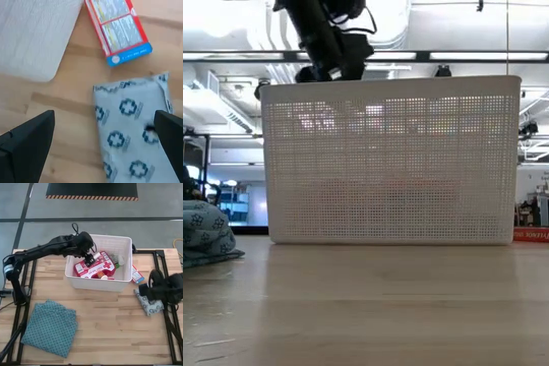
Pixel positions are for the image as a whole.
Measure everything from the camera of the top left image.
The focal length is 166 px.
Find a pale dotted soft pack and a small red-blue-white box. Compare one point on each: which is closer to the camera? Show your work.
Pale dotted soft pack: pixel (135, 122), depth ≈ 23.2 cm
Small red-blue-white box: pixel (117, 28), depth ≈ 27.7 cm
Compare the depths: 23.2 < 27.7
Closer to the camera: pale dotted soft pack
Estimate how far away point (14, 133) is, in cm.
7.1
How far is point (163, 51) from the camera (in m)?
0.28
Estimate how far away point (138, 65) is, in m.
0.28
